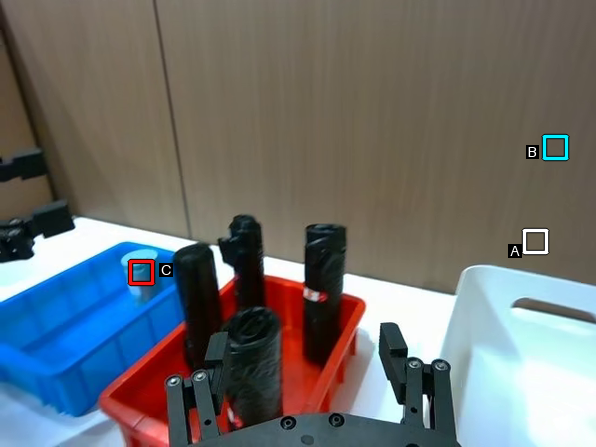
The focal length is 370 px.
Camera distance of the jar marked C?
19.6 inches.
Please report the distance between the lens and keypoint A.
19.2 inches.
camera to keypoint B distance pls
17.2 inches.
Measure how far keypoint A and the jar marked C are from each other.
21.0 inches.
